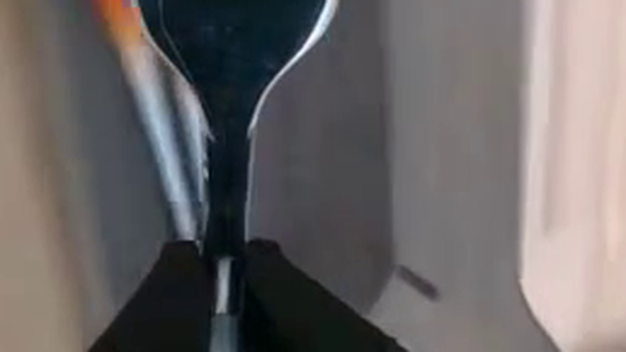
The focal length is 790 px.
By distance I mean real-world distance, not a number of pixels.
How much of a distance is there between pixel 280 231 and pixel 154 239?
0.157ft

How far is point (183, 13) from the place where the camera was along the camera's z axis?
0.312 feet

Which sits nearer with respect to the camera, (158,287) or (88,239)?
(158,287)

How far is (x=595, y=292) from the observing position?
1.291ft

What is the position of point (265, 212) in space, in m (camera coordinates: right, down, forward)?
(-0.018, 0.013, 0.278)

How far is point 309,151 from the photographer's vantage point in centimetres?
28.0

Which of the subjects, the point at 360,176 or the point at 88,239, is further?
the point at 360,176

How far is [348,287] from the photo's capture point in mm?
310

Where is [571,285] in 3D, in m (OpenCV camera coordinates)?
(0.112, 0.048, 0.384)

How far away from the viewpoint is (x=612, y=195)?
1.234 ft

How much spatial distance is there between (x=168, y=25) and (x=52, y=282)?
0.564ft

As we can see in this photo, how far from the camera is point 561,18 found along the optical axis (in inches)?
12.79

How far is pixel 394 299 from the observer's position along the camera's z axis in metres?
0.326

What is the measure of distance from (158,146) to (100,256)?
0.134 ft

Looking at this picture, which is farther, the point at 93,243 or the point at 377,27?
the point at 377,27

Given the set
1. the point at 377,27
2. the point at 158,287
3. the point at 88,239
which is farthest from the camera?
the point at 377,27

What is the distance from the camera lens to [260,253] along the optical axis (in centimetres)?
10.4

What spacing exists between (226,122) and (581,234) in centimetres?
30.3

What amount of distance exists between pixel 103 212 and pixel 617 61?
0.223 meters

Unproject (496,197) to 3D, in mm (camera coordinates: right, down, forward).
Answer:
(71, 8, 337)

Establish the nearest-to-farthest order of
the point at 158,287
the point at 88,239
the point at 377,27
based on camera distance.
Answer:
the point at 158,287 < the point at 88,239 < the point at 377,27

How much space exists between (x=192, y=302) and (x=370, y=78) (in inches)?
8.13

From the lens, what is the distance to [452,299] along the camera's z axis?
0.344 m
